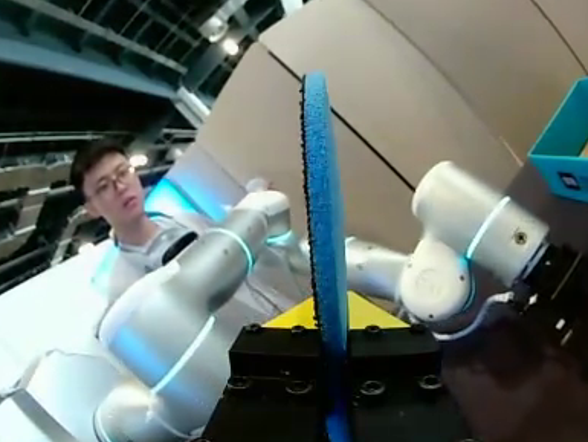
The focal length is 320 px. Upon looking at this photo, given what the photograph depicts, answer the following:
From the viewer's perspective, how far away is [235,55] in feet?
21.219

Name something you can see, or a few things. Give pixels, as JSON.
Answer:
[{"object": "insole", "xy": [323, 228]}]

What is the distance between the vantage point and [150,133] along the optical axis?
6659 mm

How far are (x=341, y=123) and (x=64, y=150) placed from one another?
261.29 inches

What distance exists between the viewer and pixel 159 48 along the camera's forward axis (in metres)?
5.808

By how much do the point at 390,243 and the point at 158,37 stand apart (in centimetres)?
641.9

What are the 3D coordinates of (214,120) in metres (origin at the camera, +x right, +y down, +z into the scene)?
(-0.486, -0.585, 1.817)

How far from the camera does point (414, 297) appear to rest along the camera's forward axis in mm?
339

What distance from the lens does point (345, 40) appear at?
151.8 centimetres

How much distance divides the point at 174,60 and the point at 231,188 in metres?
5.826

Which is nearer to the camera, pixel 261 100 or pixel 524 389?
pixel 524 389

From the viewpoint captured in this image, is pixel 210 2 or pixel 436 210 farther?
pixel 210 2

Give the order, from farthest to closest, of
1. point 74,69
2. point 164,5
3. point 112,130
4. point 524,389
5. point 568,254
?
point 112,130, point 164,5, point 74,69, point 524,389, point 568,254

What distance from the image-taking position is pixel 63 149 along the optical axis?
215.36 inches

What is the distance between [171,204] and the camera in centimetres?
184.0

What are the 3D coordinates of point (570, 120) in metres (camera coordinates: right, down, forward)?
(0.694, -0.232, 0.560)

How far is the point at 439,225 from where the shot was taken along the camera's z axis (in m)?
0.382

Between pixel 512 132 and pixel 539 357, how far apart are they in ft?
5.642
